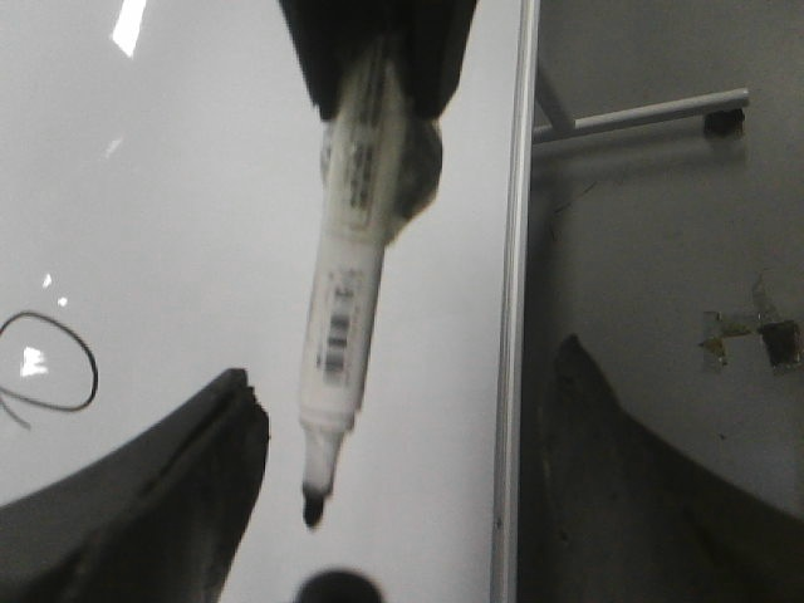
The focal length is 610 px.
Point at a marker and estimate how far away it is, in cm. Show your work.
Position in the image: (369, 126)
Opposite edges: (318, 521), (380, 38)
Apparent span = √((380 − 318)² + (521 − 38)²) = 487 px
True span ≈ 10.6 cm
Distance from the camera = focal length × true span ÷ apparent span = 610 × 10.6 ÷ 487 = 13.3 cm
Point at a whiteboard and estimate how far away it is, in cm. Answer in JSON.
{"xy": [160, 179], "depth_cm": 33.5}
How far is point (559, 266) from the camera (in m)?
1.199
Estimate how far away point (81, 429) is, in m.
0.295
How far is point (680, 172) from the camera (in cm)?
114.1
